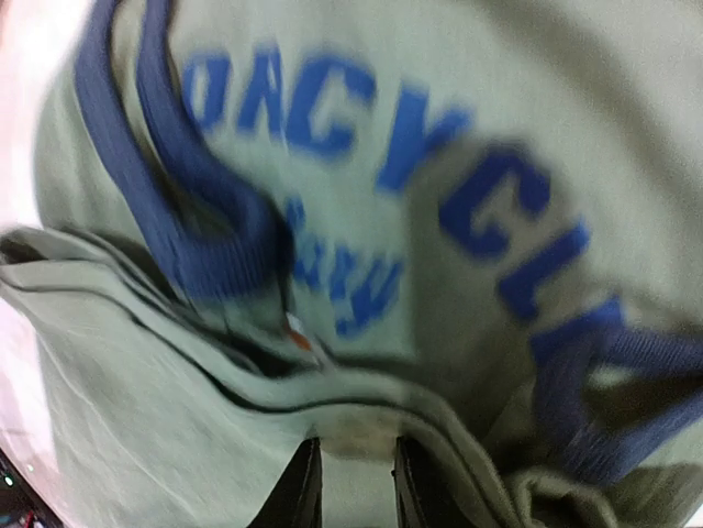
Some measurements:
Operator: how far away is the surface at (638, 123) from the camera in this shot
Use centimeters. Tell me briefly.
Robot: Relative to the camera, the surface at (638, 123) sits at a depth of 6.8 cm.
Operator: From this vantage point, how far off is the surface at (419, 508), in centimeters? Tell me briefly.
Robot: The surface at (419, 508) has a depth from the camera of 6.1 cm.
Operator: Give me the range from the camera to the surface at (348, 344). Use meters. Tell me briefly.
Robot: The estimated depth of the surface at (348, 344) from the camera is 0.093 m.
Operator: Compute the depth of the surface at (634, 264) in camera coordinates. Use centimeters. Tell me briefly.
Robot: The surface at (634, 264) is at a depth of 7.5 cm.
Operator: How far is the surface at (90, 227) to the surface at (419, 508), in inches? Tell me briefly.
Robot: The distance of the surface at (90, 227) from the surface at (419, 508) is about 5.0 in.
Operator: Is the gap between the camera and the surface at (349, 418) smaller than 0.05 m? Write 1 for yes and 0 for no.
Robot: 0
